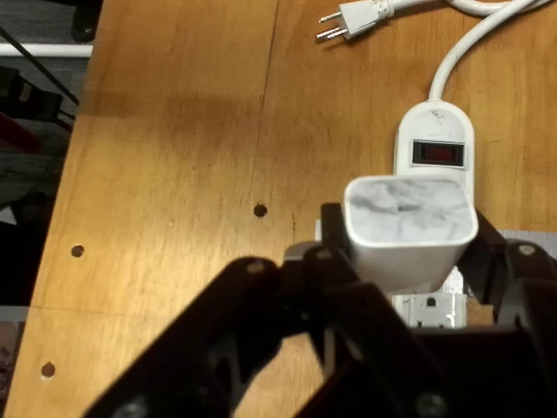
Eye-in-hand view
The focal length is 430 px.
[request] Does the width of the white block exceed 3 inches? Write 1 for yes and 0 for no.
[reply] 0
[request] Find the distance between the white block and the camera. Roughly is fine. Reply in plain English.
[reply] Roughly 6 inches.
